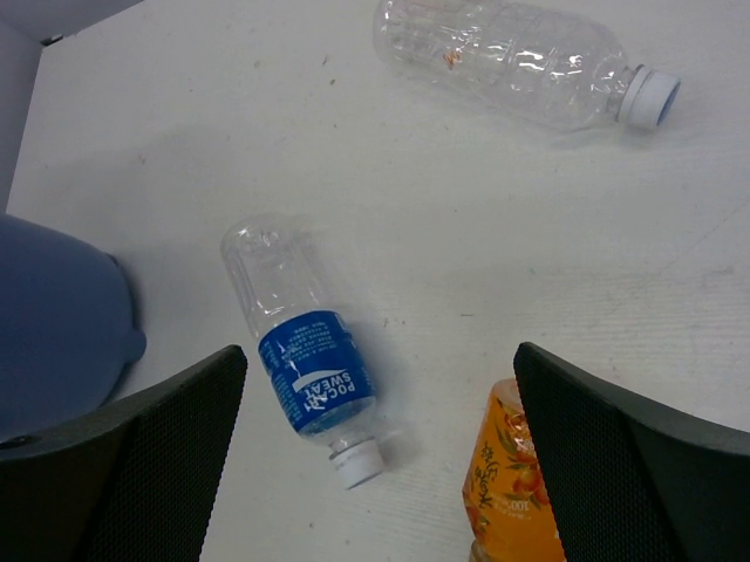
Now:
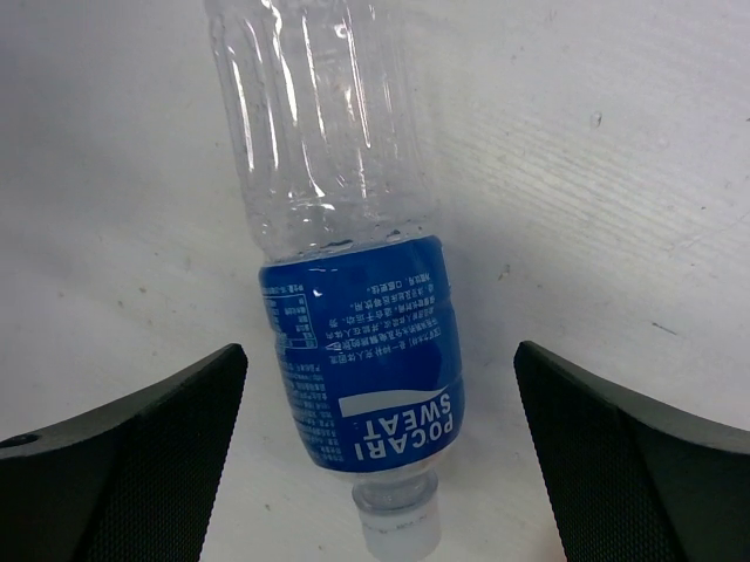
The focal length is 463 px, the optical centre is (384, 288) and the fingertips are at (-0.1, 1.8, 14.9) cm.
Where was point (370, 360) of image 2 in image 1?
[300, 361]
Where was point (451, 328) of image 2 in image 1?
[346, 344]
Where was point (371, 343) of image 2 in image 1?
[299, 354]
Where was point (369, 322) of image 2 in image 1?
[297, 345]
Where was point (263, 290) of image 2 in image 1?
[259, 356]
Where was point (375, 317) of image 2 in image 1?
[299, 343]
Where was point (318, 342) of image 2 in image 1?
[279, 362]
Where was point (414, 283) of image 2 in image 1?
[315, 326]
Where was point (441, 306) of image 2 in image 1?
[336, 335]
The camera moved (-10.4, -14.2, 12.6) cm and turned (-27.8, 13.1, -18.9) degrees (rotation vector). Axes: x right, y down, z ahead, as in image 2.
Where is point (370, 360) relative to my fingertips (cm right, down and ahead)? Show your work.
In image 1: (300, 361)
Lens distortion: small
With the camera's turn undone = (300, 361) rotated by (27.8, -13.1, 18.9) degrees = (193, 73)
Shift in y = 73 - 360 = -287 px
Pixels from centre = 73 - 288 = -215 px
Depth = (focal length × move down - pixels from centre × move ahead) / shift = (463 × (-14.2) - (-215) × 12.6) / (-287) = (-6574.6 - (-2709)) / (-287) = -3865.6 / (-287) = 13.5 cm
Right of the camera = (x - centre x) × depth / focal length = (370 - 384) × 13.5 / 463 = -0.4 cm
Down from the camera = (y - centre y) × depth / focal length = (360 - 288) × 13.5 / 463 = 2.1 cm
Offset = (right, down, depth) - fingertips = (-0.4, 2.1, 13.5) - (-0.1, 1.8, 14.9) = (-0.3, 0.3, -1.4) cm
Between the fingers? yes
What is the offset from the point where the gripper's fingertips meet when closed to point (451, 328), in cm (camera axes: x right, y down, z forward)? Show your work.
In image 1: (346, 344)
Lens distortion: small
With the camera's turn undone = (346, 344) rotated by (27.8, -13.1, 18.9) degrees = (250, 74)
Shift in y = 74 - 328 = -254 px
Pixels from centre = 74 - 288 = -214 px
Depth = (focal length × move down - pixels from centre × move ahead) / shift = (463 × (-14.2) - (-214) × 12.6) / (-254) = (-6574.6 - (-2696.4)) / (-254) = -3878.2 / (-254) = 15.3 cm
Right of the camera = (x - centre x) × depth / focal length = (451 - 384) × 15.3 / 463 = 2.2 cm
Down from the camera = (y - centre y) × depth / focal length = (328 - 288) × 15.3 / 463 = 1.3 cm
Offset = (right, down, depth) - fingertips = (2.2, 1.3, 15.3) - (-0.1, 1.8, 14.9) = (2.3, -0.5, 0.4) cm
Between the fingers? maybe
